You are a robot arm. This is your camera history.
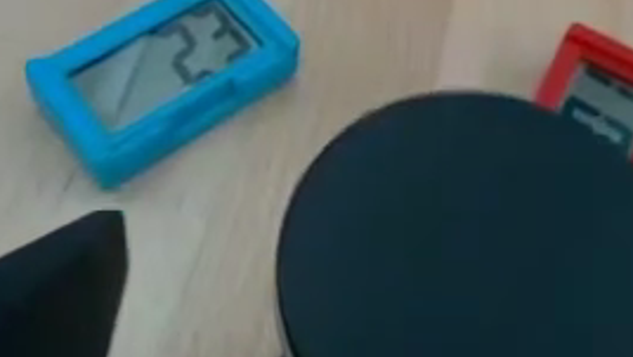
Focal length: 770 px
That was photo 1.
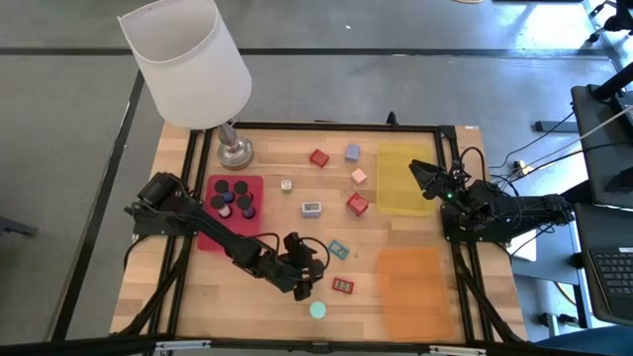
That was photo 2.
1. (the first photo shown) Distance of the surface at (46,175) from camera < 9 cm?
no
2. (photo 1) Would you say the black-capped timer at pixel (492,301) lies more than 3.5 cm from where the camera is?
yes
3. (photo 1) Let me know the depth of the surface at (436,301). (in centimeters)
7.9 cm
